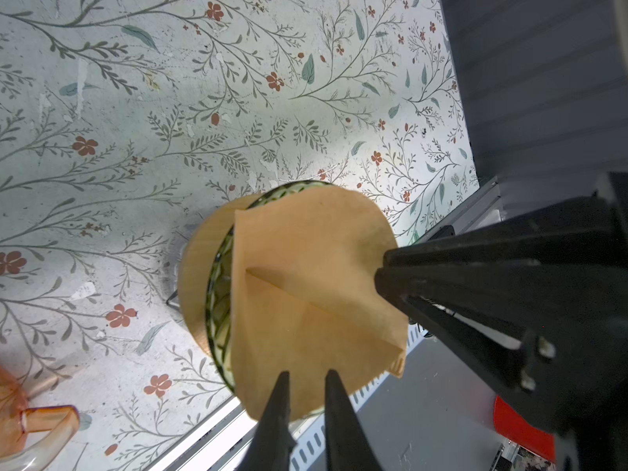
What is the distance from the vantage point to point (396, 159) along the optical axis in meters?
0.391

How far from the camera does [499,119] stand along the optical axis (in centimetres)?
52.9

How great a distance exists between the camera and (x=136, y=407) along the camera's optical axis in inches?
8.28

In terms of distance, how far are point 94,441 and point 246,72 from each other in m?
0.321

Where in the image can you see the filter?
(309,285)

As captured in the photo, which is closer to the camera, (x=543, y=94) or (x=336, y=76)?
(x=336, y=76)

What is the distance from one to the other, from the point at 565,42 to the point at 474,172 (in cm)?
21.2

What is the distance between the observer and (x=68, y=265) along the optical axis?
0.187m

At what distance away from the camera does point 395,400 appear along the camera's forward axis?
389mm

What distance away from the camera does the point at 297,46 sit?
0.972 ft

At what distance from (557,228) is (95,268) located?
27.1 cm

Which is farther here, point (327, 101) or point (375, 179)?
point (375, 179)

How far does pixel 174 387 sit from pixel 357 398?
227 mm

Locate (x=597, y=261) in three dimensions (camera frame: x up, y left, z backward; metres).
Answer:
(-0.008, -0.097, -0.093)

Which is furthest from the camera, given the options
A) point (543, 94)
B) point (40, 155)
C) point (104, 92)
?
point (543, 94)

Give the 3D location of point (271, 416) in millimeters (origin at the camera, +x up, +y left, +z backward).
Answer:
(-46, 12, -72)

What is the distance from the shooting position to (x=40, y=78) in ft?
0.587

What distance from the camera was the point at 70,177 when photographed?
187 millimetres
